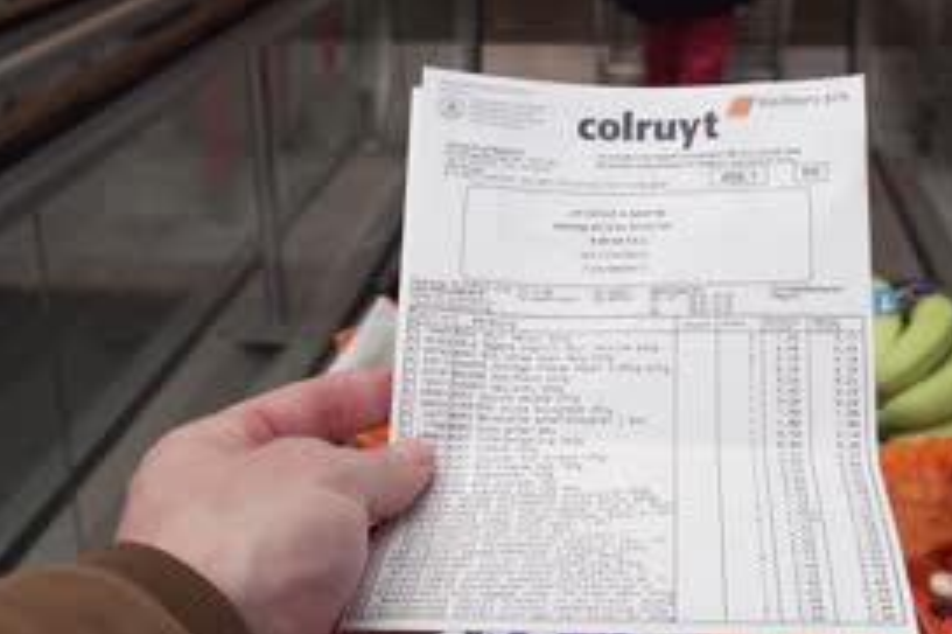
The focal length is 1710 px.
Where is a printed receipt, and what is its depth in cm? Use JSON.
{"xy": [642, 369], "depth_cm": 80.6}
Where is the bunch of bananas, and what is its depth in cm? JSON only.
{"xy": [932, 373], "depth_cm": 143.7}
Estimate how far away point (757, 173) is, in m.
0.824
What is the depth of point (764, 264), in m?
0.812
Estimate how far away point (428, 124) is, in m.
0.821
